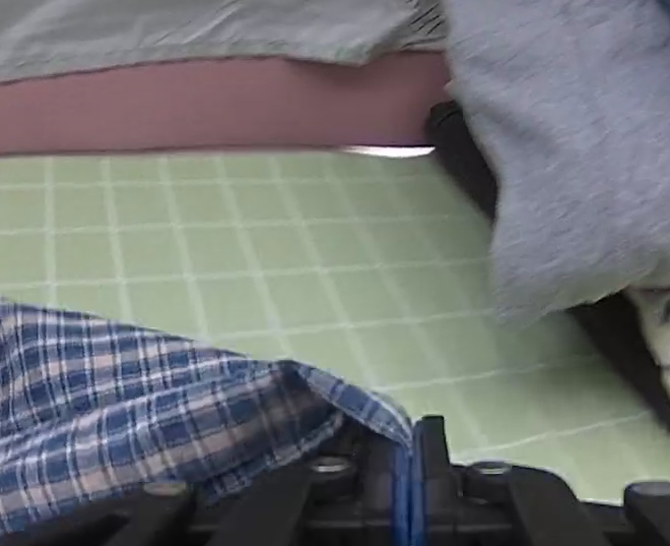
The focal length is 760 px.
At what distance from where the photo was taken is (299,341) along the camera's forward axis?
384mm

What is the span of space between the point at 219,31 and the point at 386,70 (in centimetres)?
12.4

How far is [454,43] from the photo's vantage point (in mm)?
404

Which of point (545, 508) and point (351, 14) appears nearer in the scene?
point (545, 508)

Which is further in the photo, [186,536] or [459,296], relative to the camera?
[459,296]

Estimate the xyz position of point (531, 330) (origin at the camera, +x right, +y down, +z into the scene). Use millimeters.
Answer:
(113, 34, 428)

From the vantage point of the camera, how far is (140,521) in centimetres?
8.3

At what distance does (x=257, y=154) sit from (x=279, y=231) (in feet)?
0.29

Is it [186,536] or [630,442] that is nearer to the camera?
[186,536]

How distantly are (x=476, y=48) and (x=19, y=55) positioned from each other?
285 millimetres

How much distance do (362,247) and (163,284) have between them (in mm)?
126

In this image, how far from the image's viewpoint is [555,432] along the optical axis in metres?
0.36

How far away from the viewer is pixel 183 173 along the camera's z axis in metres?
0.48

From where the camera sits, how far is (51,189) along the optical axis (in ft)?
1.45

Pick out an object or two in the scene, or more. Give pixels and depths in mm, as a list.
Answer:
- green mat (217, 240): 438 mm

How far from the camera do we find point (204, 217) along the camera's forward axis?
451mm

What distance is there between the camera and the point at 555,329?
1.415 feet

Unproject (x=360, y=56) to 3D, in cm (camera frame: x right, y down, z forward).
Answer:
(1.6, -14.9, 51.2)
